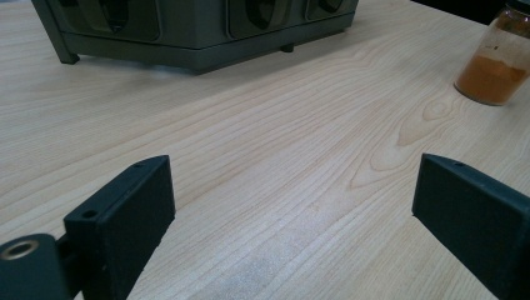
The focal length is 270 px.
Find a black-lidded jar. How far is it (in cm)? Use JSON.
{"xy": [500, 59], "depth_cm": 26.1}
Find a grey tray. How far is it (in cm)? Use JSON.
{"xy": [201, 28], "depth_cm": 23.5}
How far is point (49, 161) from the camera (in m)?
0.18
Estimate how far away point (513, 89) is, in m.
0.27
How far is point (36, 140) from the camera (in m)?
0.19
